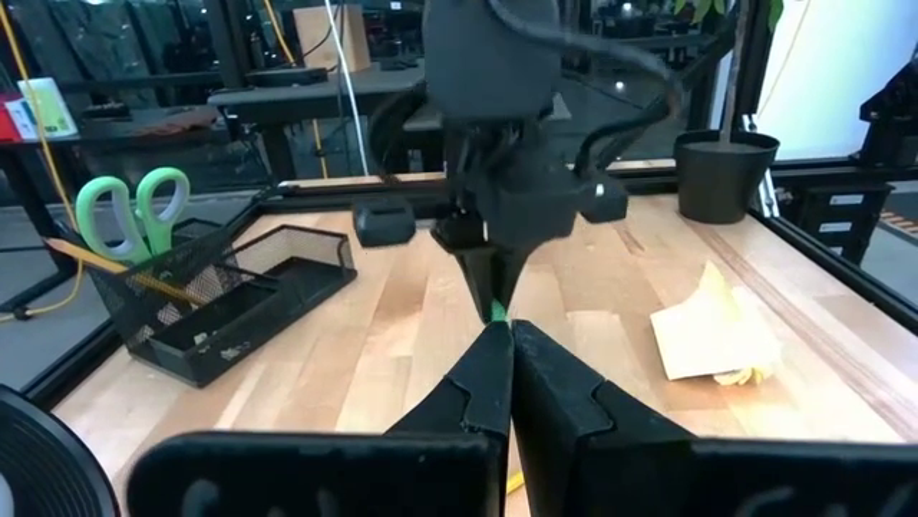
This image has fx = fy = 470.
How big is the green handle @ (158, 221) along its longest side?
Around 2.2 inches
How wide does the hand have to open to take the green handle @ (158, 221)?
Around 1.4 inches
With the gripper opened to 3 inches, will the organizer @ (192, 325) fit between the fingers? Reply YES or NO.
NO
